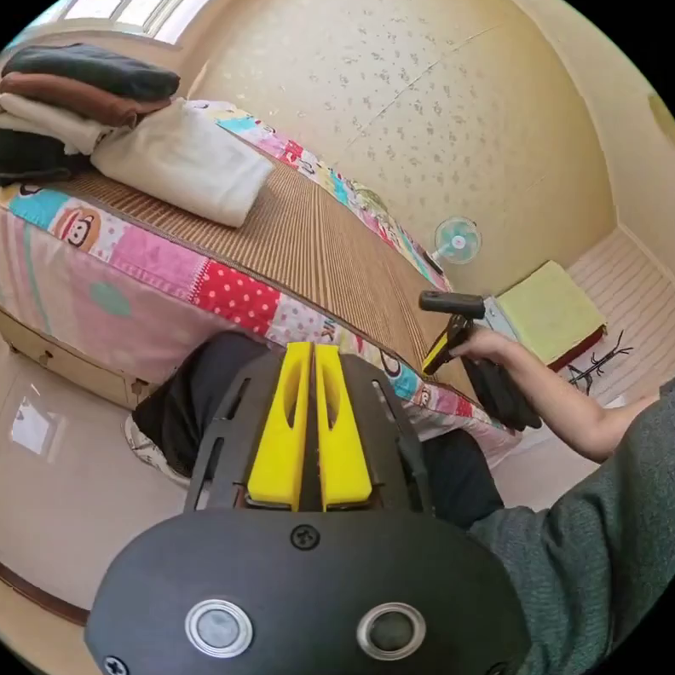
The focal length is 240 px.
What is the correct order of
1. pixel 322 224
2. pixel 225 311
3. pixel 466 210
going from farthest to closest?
pixel 466 210
pixel 322 224
pixel 225 311

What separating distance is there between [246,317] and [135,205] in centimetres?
25.2

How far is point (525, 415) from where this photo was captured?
86.9cm

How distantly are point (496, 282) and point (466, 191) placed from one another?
45.64 inches

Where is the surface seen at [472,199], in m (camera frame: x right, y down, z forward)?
(1.208, -1.214, 1.750)

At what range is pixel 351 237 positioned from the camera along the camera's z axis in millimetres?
817

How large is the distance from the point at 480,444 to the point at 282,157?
155.0 cm

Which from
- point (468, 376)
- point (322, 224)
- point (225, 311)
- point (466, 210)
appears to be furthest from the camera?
point (466, 210)

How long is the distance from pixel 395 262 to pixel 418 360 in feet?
2.05

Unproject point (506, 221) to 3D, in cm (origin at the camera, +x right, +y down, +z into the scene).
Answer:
(165.6, -113.5, 186.3)

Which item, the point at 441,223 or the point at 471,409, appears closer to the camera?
the point at 471,409

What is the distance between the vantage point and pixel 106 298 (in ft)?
0.73

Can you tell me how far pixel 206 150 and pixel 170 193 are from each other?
153mm

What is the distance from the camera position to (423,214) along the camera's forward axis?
186.3 centimetres

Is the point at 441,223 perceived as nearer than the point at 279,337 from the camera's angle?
No

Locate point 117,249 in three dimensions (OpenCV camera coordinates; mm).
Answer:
(-266, -115, 204)

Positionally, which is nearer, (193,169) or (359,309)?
(193,169)

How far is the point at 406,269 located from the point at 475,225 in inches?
42.31

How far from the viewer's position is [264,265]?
14.46 inches

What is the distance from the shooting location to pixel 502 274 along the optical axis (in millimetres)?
2313

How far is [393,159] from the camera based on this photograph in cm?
153.7

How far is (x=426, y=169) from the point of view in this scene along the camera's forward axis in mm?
1587

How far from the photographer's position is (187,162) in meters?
0.30
